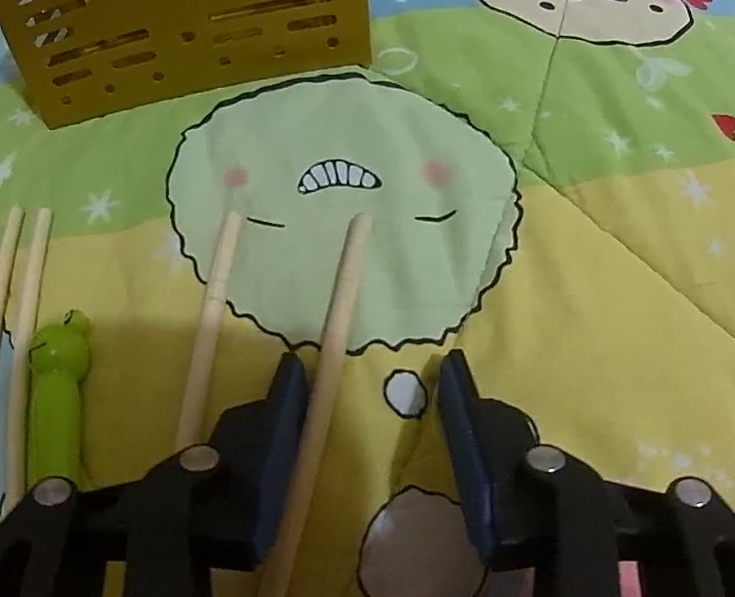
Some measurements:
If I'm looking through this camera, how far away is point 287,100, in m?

Close to 0.177 m.

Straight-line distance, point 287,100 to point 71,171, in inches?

approx 3.5 in

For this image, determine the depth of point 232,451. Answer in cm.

Somewhere near 8.9 cm.

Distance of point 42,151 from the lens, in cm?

Depth: 17.5 cm.

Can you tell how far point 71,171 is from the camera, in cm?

Estimated at 16.7 cm.

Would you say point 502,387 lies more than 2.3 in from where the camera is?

yes

